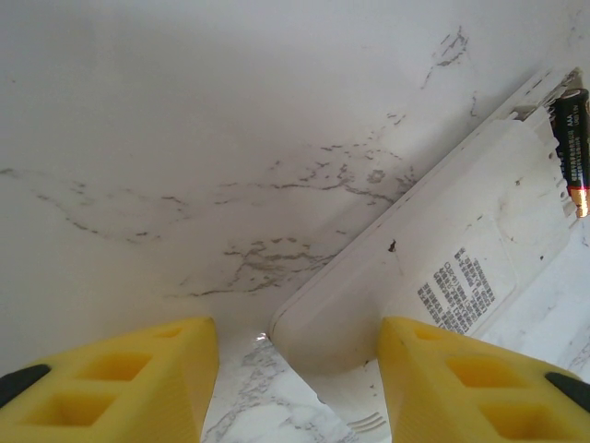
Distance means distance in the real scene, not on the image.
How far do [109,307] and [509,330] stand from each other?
5.76 inches

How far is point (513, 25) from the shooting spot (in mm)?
113

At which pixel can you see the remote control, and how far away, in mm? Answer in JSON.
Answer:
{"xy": [406, 268], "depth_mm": 93}

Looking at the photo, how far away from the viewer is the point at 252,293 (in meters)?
0.094

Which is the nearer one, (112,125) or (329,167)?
(112,125)

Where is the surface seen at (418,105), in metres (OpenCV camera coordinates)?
(0.036, -0.033, 0.104)

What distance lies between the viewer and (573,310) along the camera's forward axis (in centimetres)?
16.3

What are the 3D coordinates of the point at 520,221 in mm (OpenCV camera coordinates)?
(68, 1, 107)

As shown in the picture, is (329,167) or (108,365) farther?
(329,167)

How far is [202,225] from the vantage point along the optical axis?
0.085 m

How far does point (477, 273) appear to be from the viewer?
102 millimetres

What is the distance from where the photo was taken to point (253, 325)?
9.5 cm

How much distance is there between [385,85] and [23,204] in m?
0.089

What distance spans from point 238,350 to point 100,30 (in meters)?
0.079

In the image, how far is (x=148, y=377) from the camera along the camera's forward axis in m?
0.062

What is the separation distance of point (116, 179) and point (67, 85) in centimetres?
2.0

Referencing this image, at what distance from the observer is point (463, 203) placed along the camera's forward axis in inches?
3.87

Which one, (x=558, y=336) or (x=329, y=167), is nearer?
(x=329, y=167)
